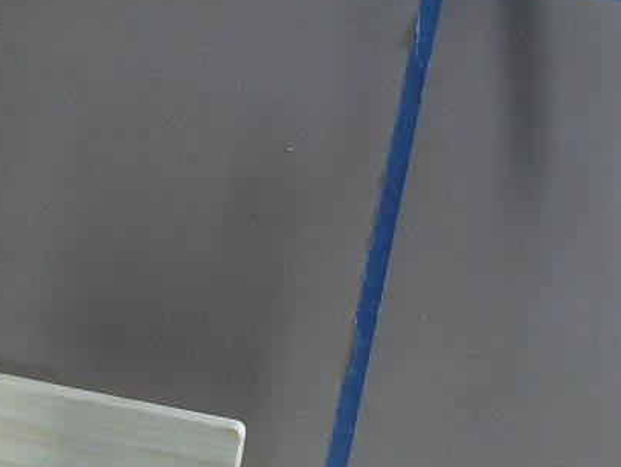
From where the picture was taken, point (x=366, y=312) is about 336 mm away.
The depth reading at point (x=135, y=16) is 346 mm.
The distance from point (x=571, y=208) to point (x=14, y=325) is 273 mm.
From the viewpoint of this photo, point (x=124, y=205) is 342 mm away.
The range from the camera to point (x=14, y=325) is 341 mm.
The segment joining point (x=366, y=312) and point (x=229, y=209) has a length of 82 mm.
